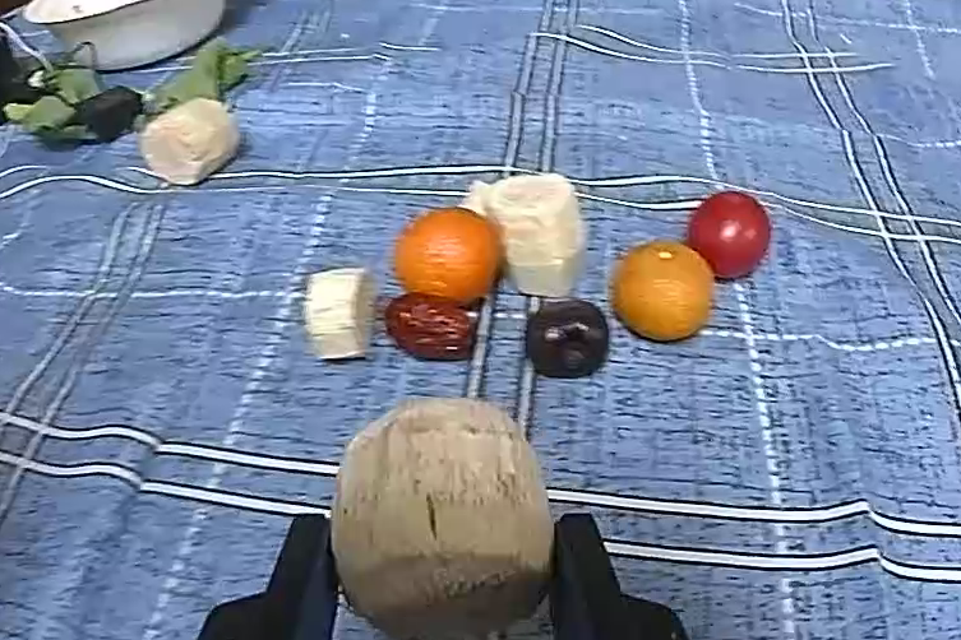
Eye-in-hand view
Toward which side of the frame must the white bowl @ (138, 9) be moved to get to the reddish fruit @ (734, 228)? Say left or right. Format: JSON
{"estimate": "right"}
As seen in the frame, should the white bowl @ (138, 9) be carried up or down to reach the reddish fruit @ (734, 228)? Format: JSON
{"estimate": "down"}
Does the width of the orange @ (663, 291) exceed 5.4 centimeters? Format: JSON
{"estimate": false}
The white bowl @ (138, 9) stays put while the orange @ (663, 291) is moved to it. Is that move closer to the camera or farther from the camera? Format: JSON
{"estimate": "farther"}
For the orange @ (663, 291) to end up at the white bowl @ (138, 9), does it shift right or left? Format: JSON
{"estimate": "left"}
The reddish fruit @ (734, 228) stays put while the white bowl @ (138, 9) is moved to it. Is that move closer to the camera or farther from the camera? Format: JSON
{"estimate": "closer"}
